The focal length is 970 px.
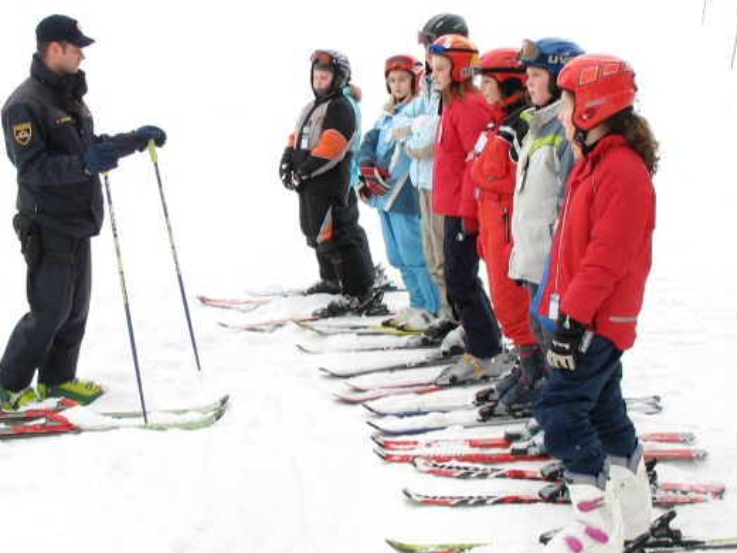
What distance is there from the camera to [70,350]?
4.99 m

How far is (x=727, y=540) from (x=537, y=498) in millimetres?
716

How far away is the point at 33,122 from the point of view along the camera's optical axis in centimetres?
445

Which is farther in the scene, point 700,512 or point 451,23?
point 451,23

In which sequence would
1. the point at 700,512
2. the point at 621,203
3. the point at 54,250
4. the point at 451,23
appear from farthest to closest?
the point at 451,23
the point at 54,250
the point at 700,512
the point at 621,203

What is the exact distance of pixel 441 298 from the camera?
6.03 meters

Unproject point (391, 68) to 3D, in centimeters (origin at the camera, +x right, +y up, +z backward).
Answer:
(14, 125, -584)

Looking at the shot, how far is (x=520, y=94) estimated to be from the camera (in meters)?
4.50

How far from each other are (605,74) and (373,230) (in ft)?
18.3

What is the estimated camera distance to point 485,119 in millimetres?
4990

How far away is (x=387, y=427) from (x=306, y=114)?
2.37 meters

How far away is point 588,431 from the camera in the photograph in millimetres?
3489

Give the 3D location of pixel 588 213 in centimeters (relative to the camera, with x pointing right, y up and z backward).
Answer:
(75, 22, -336)

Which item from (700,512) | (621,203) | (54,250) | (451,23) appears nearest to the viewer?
(621,203)

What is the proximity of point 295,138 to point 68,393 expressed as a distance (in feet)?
7.32

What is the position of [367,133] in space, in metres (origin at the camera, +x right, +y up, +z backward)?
(-0.01, 0.91, -6.20)

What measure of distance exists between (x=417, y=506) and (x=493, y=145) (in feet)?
5.42

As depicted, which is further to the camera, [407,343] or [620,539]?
[407,343]

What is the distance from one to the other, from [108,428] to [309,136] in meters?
2.39

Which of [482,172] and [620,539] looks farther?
[482,172]

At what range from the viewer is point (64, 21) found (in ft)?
14.7

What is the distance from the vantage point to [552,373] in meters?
3.47

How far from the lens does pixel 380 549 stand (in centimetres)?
365
